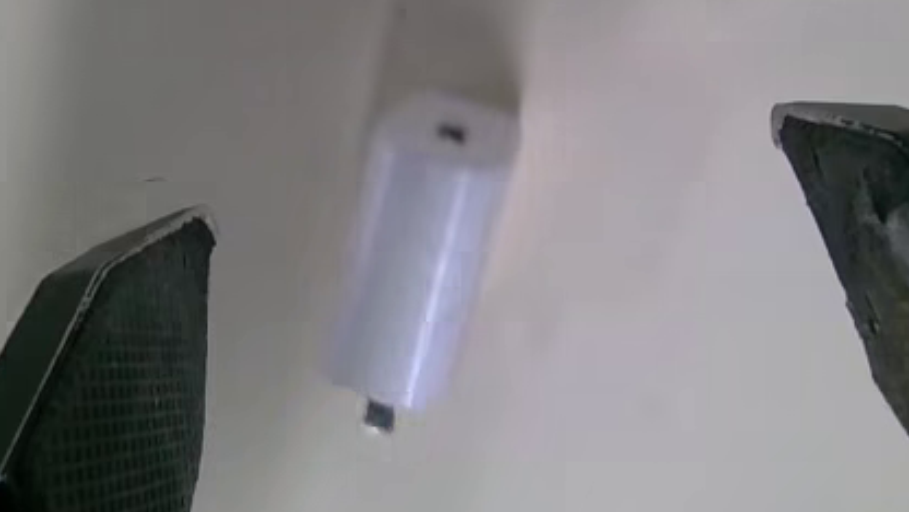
Input: width check, the charger vs 0.009 meters: is it wider
Return JSON.
Output: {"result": true}
Input: Before I go further, how long is the charger in m? Return JSON.
Output: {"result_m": 0.063}
Input: How far away from the viewer does the charger sit in m? Return JSON.
Output: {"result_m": 0.148}
